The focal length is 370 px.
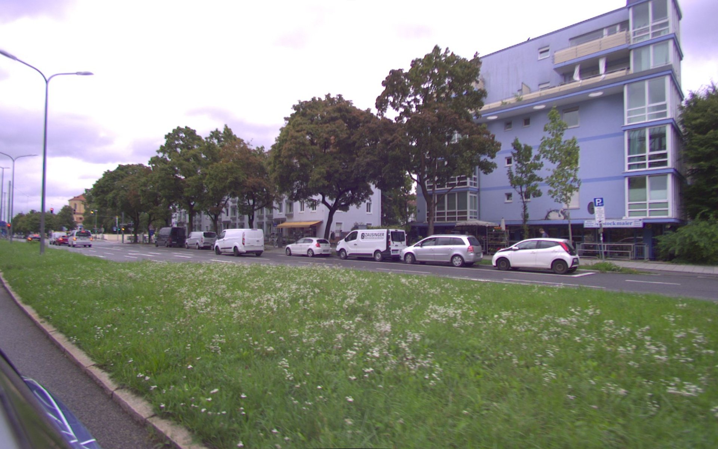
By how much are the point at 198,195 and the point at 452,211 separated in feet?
110

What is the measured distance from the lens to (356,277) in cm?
1002

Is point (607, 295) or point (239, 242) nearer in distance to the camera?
point (607, 295)

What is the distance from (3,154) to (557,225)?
181 feet

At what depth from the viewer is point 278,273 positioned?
10.8 meters

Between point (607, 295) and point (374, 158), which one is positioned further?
point (374, 158)

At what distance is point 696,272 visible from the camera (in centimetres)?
1627

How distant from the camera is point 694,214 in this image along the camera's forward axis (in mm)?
23667

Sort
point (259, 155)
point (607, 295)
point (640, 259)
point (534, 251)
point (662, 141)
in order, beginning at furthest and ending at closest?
point (259, 155) > point (662, 141) > point (640, 259) > point (534, 251) > point (607, 295)

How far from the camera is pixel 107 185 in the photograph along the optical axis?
206 ft

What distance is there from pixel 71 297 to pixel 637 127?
27712 millimetres

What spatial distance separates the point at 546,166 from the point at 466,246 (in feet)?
42.8

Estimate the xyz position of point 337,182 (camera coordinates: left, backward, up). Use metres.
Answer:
(1.32, -30.26, 3.22)

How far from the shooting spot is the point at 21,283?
9.54 metres

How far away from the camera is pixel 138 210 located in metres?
57.5

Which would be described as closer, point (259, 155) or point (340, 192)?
point (340, 192)

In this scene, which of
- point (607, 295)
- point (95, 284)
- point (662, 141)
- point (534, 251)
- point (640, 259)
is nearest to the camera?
point (607, 295)

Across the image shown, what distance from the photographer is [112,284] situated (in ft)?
29.6

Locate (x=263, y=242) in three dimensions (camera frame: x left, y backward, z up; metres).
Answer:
(6.29, -25.96, -1.28)

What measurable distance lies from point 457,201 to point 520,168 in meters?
6.40

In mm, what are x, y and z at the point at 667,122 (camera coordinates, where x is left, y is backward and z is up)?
(-17808, -21137, 5559)

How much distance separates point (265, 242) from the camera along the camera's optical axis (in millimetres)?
26079

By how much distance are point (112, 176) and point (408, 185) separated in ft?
179
